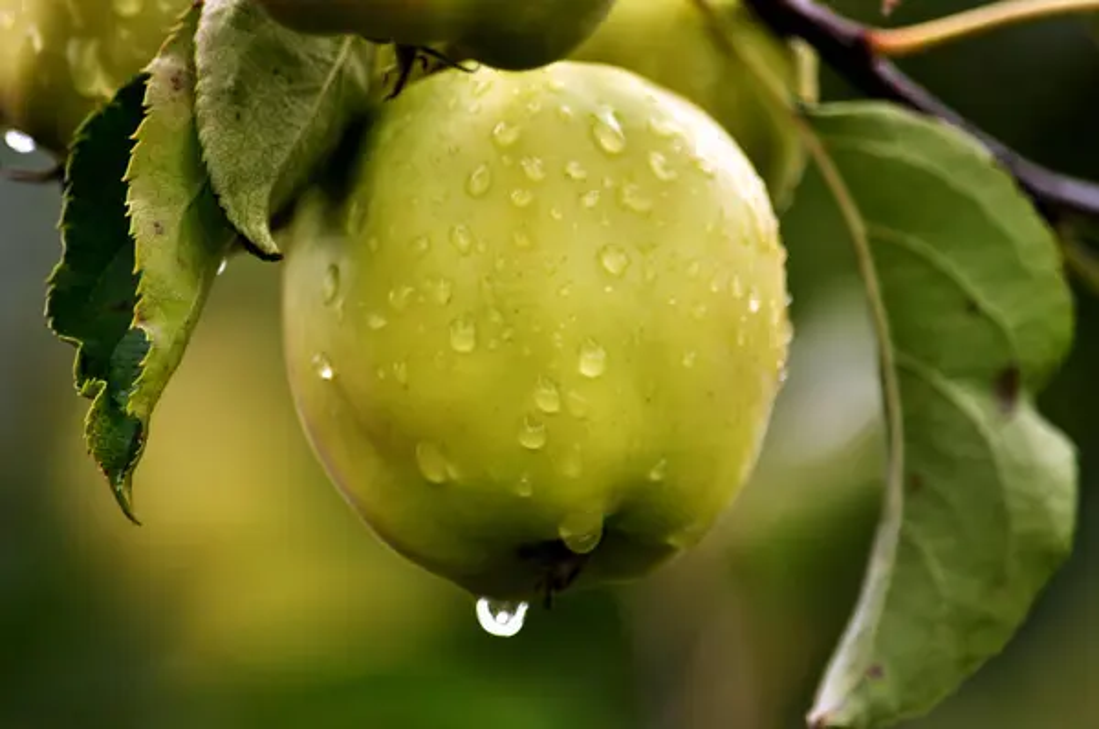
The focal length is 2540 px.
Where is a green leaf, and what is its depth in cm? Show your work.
Pixel: (101, 281)
Endpoints: (101, 108), (130, 515)
Apparent span = sqrt((130 - 101)^2 + (515 - 108)^2) = 408 px
Real span ≈ 5.2 cm
Distance from the camera = focal length * real span / apparent span = 2540 * 5.2 / 408 = 32.4 cm
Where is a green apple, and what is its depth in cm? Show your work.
Pixel: (537, 326)
Endpoints: (508, 598), (566, 63)
Apparent span = sqrt((566 - 508)^2 + (598 - 63)^2) = 538 px
Real span ≈ 7.2 cm
Distance from the camera = focal length * real span / apparent span = 2540 * 7.2 / 538 = 34.0 cm
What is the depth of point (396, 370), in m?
0.334
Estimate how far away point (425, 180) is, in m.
0.336
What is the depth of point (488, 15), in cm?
30.1
